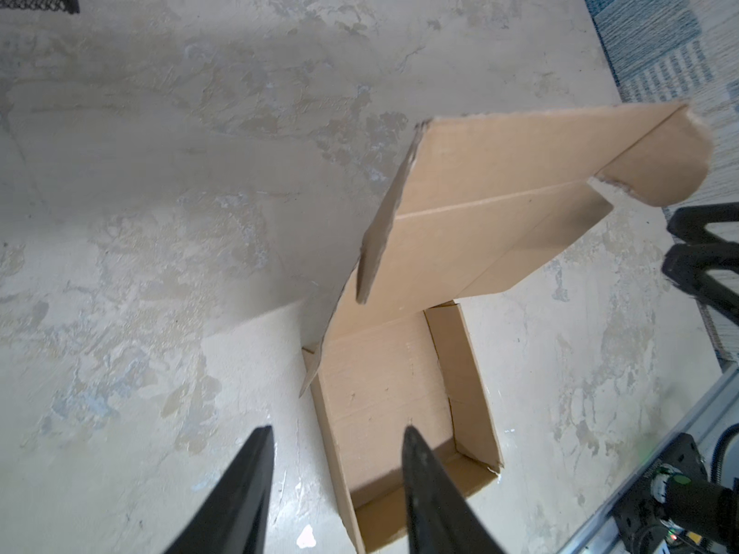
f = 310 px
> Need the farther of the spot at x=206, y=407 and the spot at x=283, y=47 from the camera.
The spot at x=283, y=47, by depth.
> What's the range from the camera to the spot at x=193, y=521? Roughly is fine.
Depth: 6 cm.
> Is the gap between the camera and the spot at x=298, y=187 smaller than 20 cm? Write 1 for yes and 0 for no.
0
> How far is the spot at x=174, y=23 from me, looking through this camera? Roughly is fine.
It's roughly 28 cm from the lens.
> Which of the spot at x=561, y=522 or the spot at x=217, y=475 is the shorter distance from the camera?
The nearer one is the spot at x=217, y=475.
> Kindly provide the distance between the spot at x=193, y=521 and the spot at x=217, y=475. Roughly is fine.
approx 24 cm
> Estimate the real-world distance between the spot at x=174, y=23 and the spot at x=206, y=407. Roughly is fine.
It's about 34 cm.
